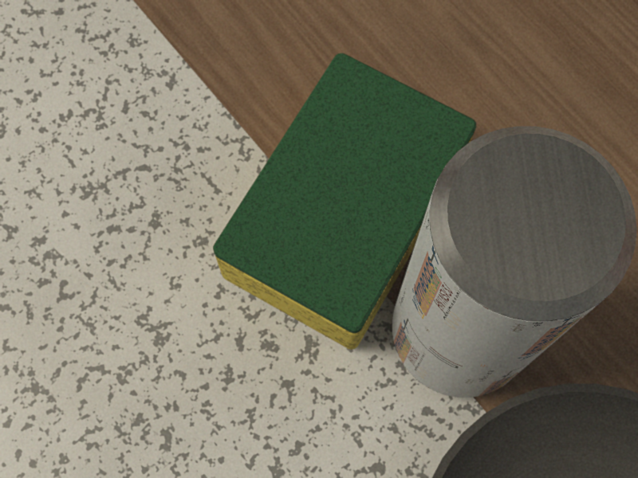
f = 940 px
**Let me check the distance from the surface at (266, 38) to the surface at (411, 170). A rough figure will do.**
0.10 metres

**Distance of the sponge at (341, 200) from the lens? A rough figure will do.**
0.34 metres

**The surface at (266, 38) or the can at (510, 257): which one is nearer the camera?**
The can at (510, 257)

**Relative to the camera, is the surface at (191, 21) nearer than the surface at (516, 150)?**
No

**Can you estimate how far the sponge at (341, 200) is from the surface at (518, 51)? A rough figure will do.**
0.12 metres

